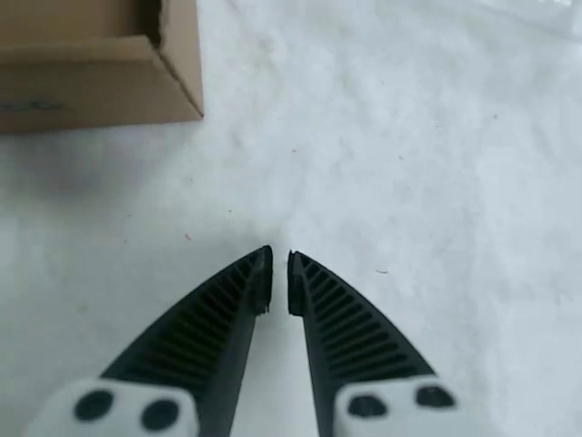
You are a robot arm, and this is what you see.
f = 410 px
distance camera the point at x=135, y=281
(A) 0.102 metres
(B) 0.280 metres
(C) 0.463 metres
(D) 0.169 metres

D

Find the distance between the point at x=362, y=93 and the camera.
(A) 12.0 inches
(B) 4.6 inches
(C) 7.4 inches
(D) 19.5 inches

C

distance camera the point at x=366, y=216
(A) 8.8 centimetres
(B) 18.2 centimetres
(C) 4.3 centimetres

B

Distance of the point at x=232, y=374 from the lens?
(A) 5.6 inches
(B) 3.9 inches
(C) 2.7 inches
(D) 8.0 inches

B

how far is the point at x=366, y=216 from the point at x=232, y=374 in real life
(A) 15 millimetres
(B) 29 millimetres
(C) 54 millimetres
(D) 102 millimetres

D

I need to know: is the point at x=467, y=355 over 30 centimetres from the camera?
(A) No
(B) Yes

A

